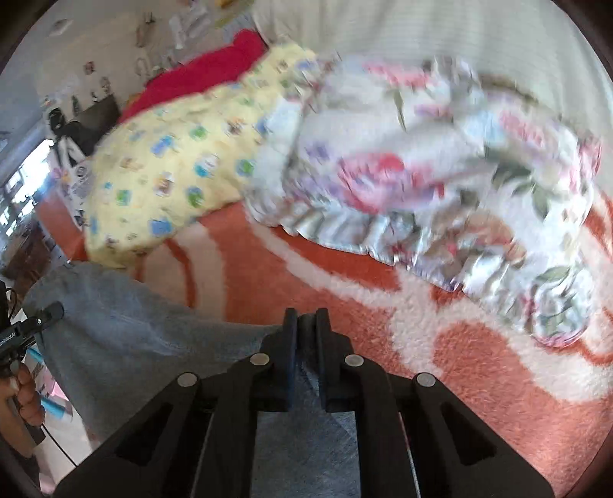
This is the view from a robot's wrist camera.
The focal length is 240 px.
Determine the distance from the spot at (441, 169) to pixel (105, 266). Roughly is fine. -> 18 inches
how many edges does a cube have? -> A cube has 12 edges.
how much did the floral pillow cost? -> can't tell from a photo
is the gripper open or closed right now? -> looks closed
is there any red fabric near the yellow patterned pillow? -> Yes, there's a red cloth or cushion right behind it.
